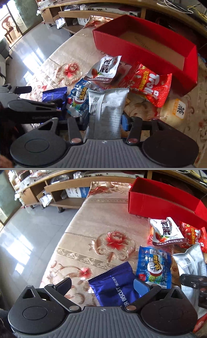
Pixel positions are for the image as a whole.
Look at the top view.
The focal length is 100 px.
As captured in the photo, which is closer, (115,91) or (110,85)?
(115,91)

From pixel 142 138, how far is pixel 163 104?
0.078 meters

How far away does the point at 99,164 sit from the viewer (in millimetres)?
37

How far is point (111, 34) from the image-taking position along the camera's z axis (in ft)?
0.938

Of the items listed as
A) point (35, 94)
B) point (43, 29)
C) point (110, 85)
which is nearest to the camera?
point (110, 85)

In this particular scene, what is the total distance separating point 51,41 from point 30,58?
33.4 centimetres

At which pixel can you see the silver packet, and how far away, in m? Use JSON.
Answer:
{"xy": [107, 111], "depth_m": 0.125}

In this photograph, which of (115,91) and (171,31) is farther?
(171,31)

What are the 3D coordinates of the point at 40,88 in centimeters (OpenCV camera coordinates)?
(-18.8, -0.4, 23.9)

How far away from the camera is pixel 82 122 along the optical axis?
0.307 feet

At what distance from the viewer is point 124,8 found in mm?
329

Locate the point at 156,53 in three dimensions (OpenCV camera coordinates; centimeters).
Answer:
(16.3, -11.3, 25.6)

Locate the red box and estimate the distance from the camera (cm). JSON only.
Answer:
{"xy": [129, 43], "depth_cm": 18.6}

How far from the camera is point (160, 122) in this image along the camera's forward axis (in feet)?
0.247

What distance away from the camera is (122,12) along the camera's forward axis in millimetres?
337

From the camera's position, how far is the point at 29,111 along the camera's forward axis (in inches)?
3.83

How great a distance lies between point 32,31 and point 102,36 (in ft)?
7.395

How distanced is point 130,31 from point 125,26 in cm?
3.0

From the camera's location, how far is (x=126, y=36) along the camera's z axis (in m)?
0.309
